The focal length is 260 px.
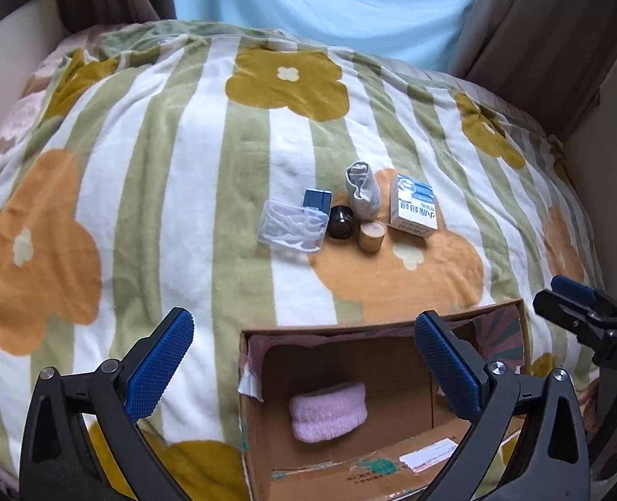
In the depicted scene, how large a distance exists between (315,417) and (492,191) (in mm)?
538

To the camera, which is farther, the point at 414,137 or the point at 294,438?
the point at 414,137

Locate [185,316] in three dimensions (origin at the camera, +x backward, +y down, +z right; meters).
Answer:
(-0.102, 0.028, -0.052)

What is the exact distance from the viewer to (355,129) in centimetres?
45.7

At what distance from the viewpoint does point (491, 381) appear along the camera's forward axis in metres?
0.063

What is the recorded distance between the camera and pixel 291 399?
254 mm

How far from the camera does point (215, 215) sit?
1.090ft

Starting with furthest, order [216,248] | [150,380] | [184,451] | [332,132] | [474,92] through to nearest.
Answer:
[474,92], [332,132], [216,248], [184,451], [150,380]

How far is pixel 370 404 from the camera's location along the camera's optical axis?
264 millimetres

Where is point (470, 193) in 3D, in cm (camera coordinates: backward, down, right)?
(-43.9, -11.1, 31.4)

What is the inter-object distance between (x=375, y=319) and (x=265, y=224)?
18.5 centimetres

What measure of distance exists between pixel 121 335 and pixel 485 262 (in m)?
0.529

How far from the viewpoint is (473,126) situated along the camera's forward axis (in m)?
0.552

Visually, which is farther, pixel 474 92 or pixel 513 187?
pixel 474 92

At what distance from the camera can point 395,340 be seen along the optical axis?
0.981 feet

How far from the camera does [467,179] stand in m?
0.455

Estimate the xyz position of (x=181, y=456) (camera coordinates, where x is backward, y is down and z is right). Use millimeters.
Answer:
(-199, 225, -137)

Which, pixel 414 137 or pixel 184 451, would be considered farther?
pixel 414 137

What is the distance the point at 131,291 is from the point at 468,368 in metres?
0.325

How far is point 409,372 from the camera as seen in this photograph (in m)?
0.284

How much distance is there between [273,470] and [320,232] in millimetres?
300

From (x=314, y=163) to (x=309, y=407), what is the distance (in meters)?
0.339

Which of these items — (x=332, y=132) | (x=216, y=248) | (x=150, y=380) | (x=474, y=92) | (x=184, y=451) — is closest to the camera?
(x=150, y=380)
